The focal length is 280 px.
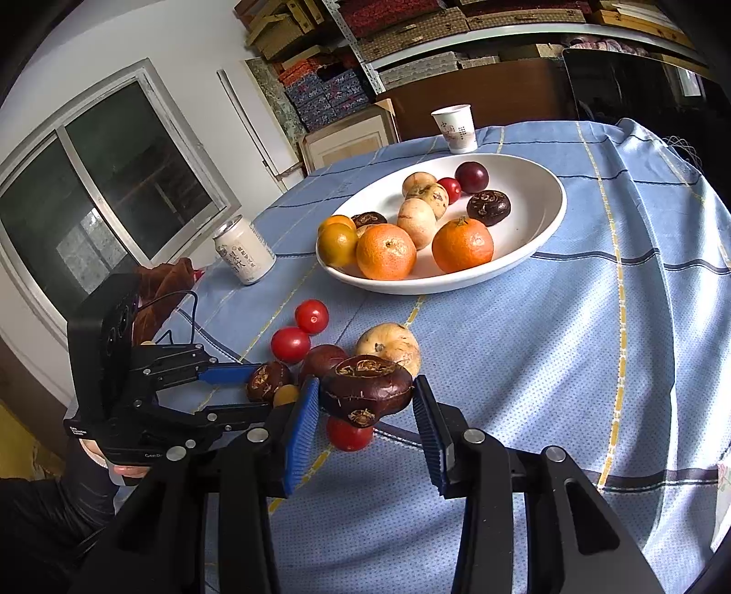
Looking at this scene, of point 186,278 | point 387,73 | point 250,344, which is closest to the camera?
point 250,344

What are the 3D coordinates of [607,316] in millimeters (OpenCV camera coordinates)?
(156, 3, 133)

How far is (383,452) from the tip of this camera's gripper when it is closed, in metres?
0.047

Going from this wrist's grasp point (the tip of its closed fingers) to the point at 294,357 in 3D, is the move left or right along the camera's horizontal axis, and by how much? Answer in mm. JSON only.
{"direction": "left", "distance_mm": 59}

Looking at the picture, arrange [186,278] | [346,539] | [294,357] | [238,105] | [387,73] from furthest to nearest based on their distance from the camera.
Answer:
[238,105]
[387,73]
[186,278]
[294,357]
[346,539]

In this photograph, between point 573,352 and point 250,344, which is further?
point 250,344

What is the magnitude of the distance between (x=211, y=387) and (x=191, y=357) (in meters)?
0.060

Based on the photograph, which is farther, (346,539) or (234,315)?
(234,315)

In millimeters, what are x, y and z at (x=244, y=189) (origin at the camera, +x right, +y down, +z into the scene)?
(-684, -677, 1355)

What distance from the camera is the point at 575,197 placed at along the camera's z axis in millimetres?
222

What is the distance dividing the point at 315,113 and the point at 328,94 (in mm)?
169

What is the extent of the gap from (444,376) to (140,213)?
155.2 centimetres

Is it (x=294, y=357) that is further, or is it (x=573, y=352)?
(x=294, y=357)

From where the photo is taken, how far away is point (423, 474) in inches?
5.00

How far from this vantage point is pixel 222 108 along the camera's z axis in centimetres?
110.2

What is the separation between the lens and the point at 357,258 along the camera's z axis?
0.223 metres

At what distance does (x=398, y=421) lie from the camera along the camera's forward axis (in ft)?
0.516

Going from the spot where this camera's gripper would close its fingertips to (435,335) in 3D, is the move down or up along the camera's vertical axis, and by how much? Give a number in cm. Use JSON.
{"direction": "up", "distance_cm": 2.0}

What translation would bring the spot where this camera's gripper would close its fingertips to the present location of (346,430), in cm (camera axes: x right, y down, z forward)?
(-1.2, 2.9, 1.6)

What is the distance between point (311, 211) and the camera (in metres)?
0.495

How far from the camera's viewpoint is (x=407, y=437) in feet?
0.484

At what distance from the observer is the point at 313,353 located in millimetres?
178

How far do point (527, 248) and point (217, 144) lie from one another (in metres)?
1.603

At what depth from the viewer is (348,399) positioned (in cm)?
10.9

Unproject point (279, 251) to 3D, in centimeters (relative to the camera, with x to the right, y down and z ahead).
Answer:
(-13.8, -9.4, 42.2)

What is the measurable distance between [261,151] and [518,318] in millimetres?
1677

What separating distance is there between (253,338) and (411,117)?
132.0 centimetres
